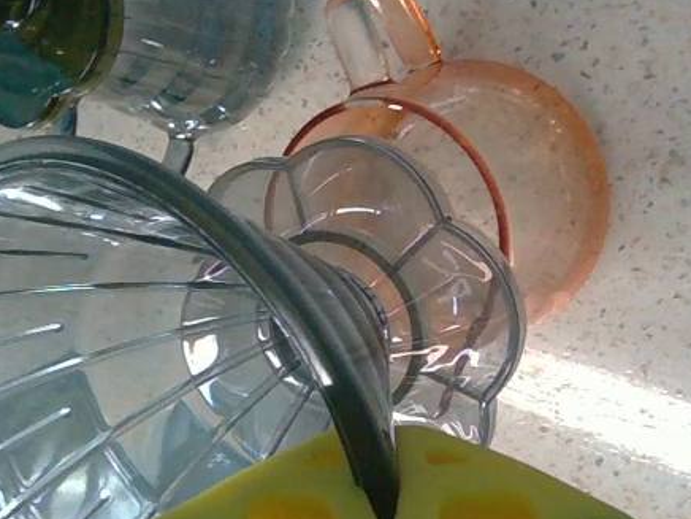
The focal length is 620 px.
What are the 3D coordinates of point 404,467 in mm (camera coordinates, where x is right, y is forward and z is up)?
(7, 77, -25)

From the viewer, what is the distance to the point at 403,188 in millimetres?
140

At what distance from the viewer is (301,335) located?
0.074m

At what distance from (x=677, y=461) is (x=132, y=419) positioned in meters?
0.193

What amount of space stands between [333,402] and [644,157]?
0.592 feet

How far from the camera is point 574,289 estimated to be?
23.2cm

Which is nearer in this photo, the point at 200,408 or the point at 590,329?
the point at 200,408

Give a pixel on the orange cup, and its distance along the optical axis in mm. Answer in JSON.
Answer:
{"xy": [544, 183], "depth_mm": 229}

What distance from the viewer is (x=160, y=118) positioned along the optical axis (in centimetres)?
25.6

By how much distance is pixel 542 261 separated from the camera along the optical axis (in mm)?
235

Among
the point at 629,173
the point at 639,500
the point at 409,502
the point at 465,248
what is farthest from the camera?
the point at 639,500

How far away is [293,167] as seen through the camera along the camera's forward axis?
0.149m

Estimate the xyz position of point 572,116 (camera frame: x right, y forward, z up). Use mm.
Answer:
(82, 218, 52)

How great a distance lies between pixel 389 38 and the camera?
0.685 ft

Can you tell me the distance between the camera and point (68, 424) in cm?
14.4

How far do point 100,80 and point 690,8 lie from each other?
0.192 meters

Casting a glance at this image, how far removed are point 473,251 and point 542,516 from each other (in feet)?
0.258

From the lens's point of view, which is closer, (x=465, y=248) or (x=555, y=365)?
(x=465, y=248)
